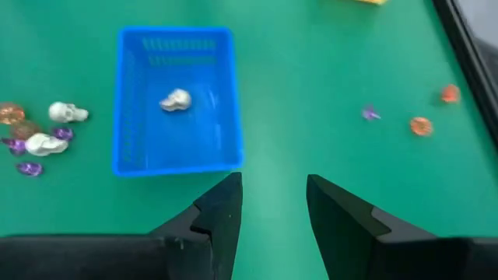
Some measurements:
(1) As seen in the frame, should the small purple trinket near (x=29, y=168) be carried up or down to reach the white skull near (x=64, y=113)?
Solution: Up.
(2) Is the purple cone-shaped trinket near (x=63, y=133) within reach for the gripper fingertips if they can only go 6 inches in a straight line?
Solution: Nope.
(3) In the camera view, which horizontal direction from the gripper is the small purple trinket near (x=29, y=168) in?
Solution: Left.
(4) Does the white skull have to be shifted right or left in the frame to come in line with the gripper?
Solution: Right.
